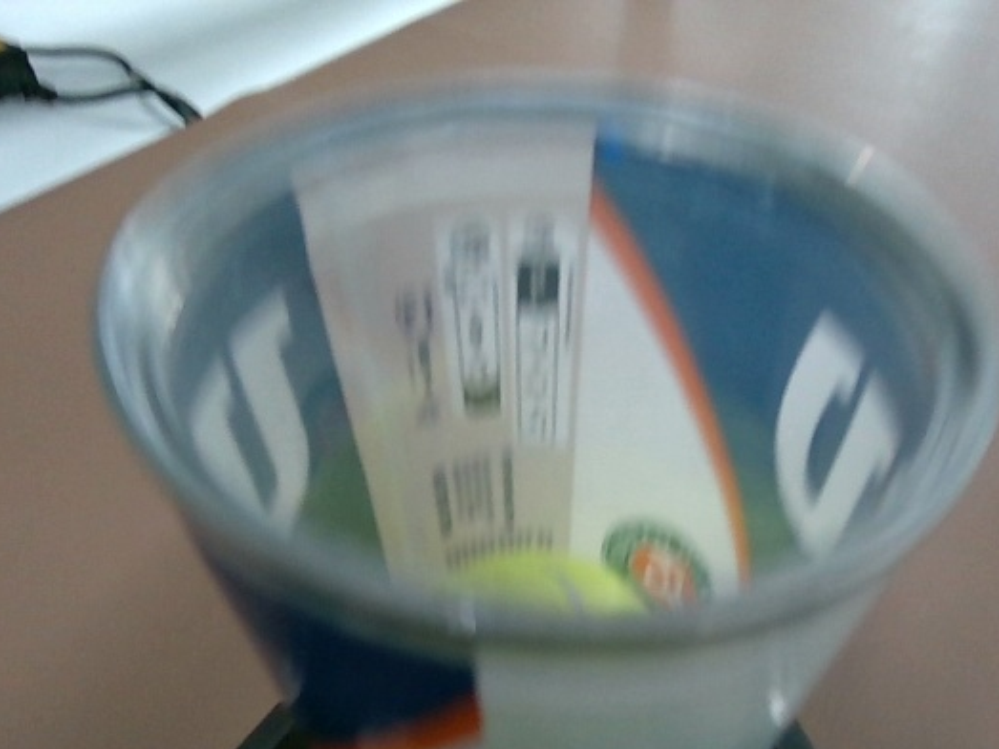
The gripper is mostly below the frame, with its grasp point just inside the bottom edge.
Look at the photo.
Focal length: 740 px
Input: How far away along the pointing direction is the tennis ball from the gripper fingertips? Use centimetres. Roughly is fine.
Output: about 6 centimeters
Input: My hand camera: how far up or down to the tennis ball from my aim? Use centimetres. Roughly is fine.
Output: up by 2 centimeters
